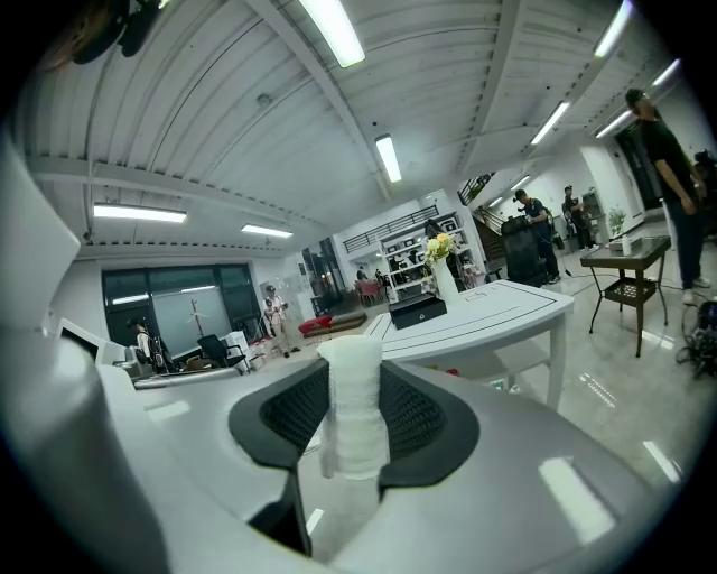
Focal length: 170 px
1. Looking at this photo, what's the depth of point (387, 167), in feet? Leave out the unit.
7.3
2. What distance is point (382, 155) from the camera at, in feet? Leave out the unit.
6.4
3. How far is point (221, 354) located from point (255, 163), in feet? Leave out the unit.
10.6
